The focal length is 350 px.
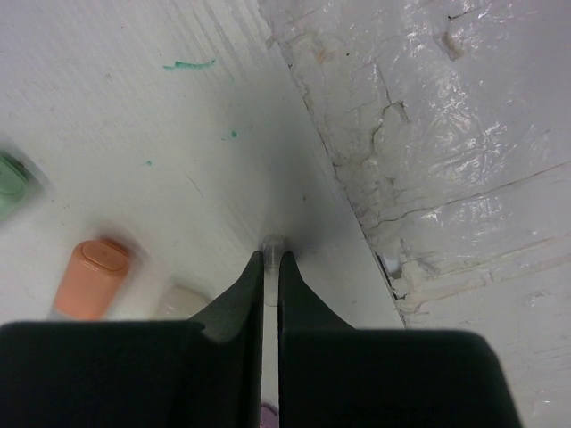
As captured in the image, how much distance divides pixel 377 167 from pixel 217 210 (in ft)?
0.213

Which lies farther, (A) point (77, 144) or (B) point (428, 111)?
(A) point (77, 144)

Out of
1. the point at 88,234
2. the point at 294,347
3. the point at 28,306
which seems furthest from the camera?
the point at 28,306

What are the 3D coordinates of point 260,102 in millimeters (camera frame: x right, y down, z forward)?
(-10, -38, 116)

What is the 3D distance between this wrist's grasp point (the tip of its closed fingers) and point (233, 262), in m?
0.019

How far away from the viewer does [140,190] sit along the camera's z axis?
13.9 cm

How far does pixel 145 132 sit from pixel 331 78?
69mm

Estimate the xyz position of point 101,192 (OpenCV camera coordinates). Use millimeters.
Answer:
(-78, -10, 141)

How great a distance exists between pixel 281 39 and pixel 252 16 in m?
0.011

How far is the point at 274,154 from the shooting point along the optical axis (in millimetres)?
126

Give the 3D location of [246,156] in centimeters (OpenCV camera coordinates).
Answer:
(-1.6, -2.2, 12.7)

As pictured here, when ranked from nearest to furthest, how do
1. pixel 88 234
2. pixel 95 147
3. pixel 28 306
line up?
pixel 95 147 < pixel 88 234 < pixel 28 306

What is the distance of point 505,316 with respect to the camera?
0.150 metres

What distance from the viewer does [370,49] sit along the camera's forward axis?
100mm

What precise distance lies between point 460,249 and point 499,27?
0.250 ft

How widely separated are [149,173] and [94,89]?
0.034m

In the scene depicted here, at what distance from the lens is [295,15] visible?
3.88 inches

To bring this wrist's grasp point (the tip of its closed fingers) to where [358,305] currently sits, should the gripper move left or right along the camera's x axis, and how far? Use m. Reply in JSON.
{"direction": "right", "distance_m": 0.039}

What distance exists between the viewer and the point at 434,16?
3.70 inches

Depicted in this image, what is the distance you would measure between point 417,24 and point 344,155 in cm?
4.3

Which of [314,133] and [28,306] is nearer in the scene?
[314,133]

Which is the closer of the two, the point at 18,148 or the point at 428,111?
the point at 428,111

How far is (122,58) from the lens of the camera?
11.3 centimetres

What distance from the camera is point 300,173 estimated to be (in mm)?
129

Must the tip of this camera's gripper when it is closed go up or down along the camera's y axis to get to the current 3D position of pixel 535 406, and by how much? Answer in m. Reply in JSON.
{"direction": "down", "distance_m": 0.075}

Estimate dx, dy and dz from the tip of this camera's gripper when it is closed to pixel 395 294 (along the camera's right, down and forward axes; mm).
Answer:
(54, 10, 4)

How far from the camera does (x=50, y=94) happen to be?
12.1 cm
